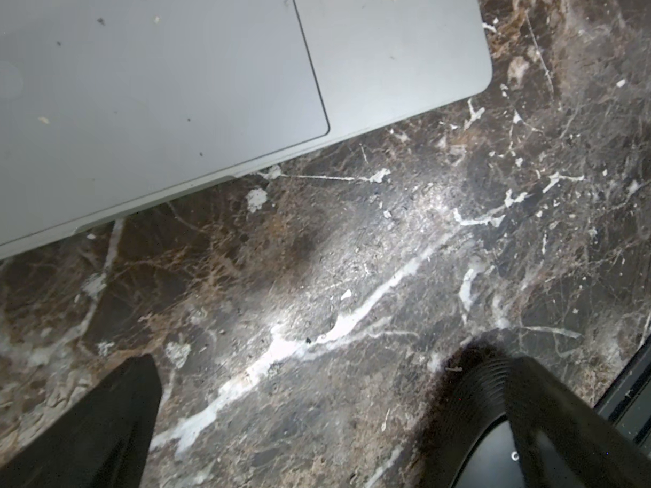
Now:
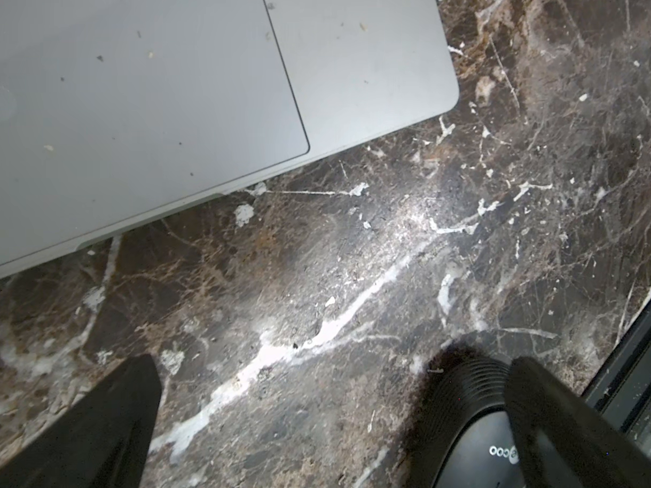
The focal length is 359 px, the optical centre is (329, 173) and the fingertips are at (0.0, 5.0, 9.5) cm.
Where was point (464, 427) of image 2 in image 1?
[487, 428]
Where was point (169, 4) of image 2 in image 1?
out of view
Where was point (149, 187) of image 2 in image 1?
[154, 167]
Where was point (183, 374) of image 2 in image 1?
[190, 368]
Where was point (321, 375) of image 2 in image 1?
[335, 371]
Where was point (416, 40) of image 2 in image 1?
[448, 13]
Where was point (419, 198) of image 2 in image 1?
[443, 187]
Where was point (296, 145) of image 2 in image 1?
[314, 125]
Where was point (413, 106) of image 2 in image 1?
[443, 85]
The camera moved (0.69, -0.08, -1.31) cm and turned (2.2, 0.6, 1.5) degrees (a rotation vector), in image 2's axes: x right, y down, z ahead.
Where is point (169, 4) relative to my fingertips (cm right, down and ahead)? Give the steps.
Same point in image 1: out of view, so can't triangulate
Depth by eye ≈ 14.0 cm
Right of the camera ≈ -6.2 cm
Down from the camera ≈ -6.2 cm
Offset = (right, down, depth) - fingertips = (-6.2, -6.2, 14.0) - (0.0, 5.0, 9.5) = (-6.2, -11.2, 4.5) cm
Between the fingers? no
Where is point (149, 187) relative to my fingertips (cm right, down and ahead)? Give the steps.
Same point in image 1: (154, 167)
Lens distortion: small
With the camera's turn undone = (154, 167) rotated by (-2.2, -0.6, -1.5) degrees = (149, 185)
Parallax in y = 185 - 187 = -2 px, too small to triangulate
Depth by eye ≈ 13.8 cm
Right of the camera = (x - centre x) * depth / focal length = (149 - 329) * 13.8 / 359 = -6.9 cm
Down from the camera = (y - centre y) * depth / focal length = (187 - 173) * 13.8 / 359 = 0.5 cm
Offset = (right, down, depth) - fingertips = (-6.9, 0.5, 13.8) - (0.0, 5.0, 9.5) = (-6.9, -4.5, 4.3) cm
Between the fingers? no
